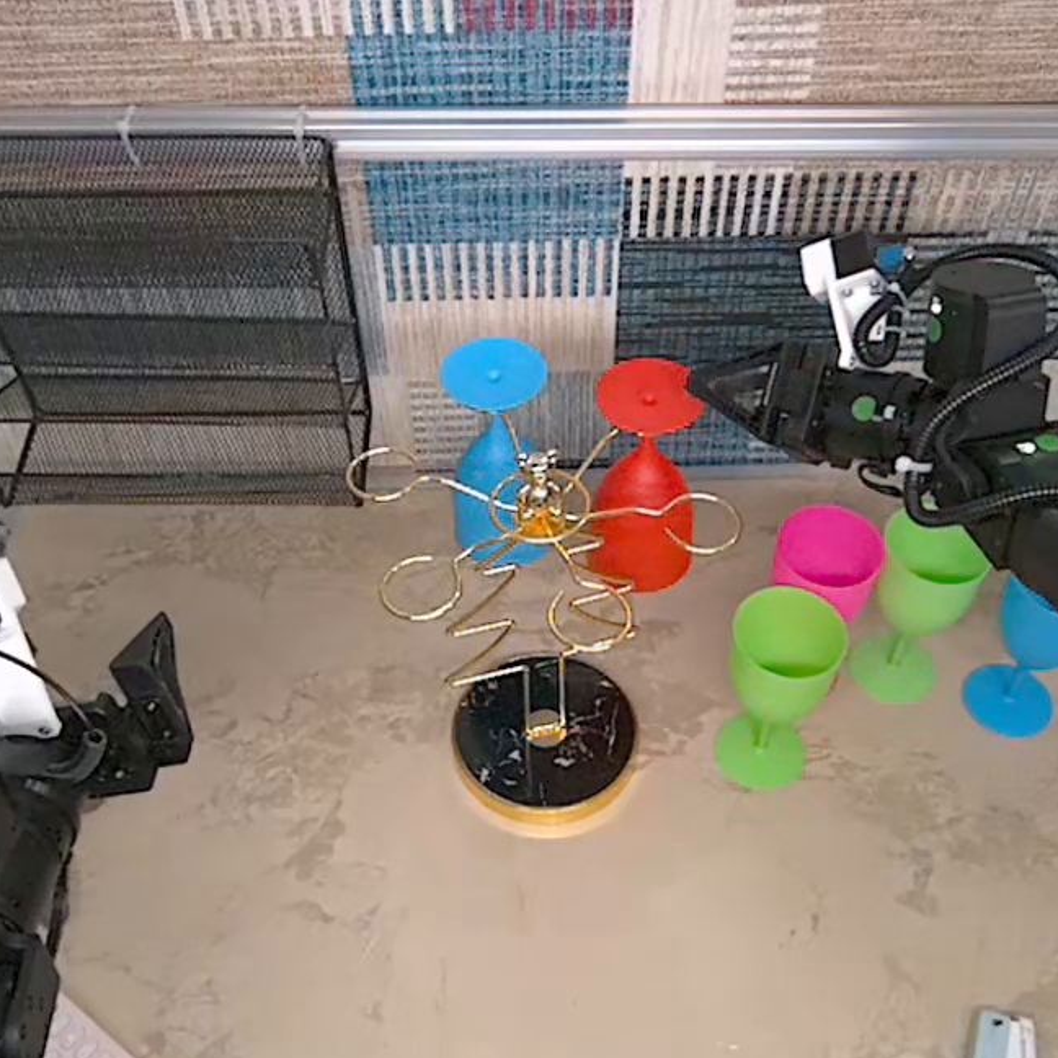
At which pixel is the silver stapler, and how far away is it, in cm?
(1004, 1057), 84.6 cm
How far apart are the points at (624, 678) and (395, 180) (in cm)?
46.0
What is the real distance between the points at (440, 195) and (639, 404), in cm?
30.7
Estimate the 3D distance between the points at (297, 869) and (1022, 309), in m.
0.650
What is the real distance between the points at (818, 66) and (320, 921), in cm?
75.3
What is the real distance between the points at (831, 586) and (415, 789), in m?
0.370
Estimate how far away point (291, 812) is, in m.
1.000
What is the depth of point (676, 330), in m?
1.151
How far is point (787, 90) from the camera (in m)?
0.966
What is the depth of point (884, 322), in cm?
78.8
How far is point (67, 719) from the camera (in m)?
0.616
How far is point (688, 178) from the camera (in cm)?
102.4
